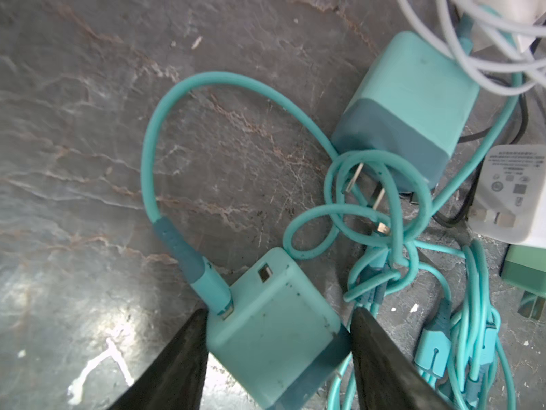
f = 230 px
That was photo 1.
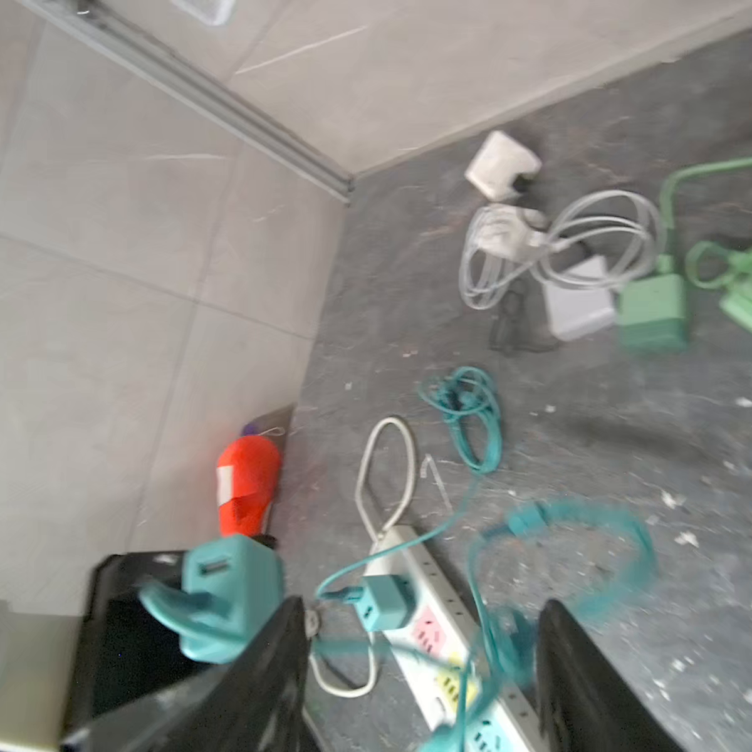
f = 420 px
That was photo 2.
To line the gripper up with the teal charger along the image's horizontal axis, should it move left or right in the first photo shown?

right

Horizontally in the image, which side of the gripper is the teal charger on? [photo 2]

left

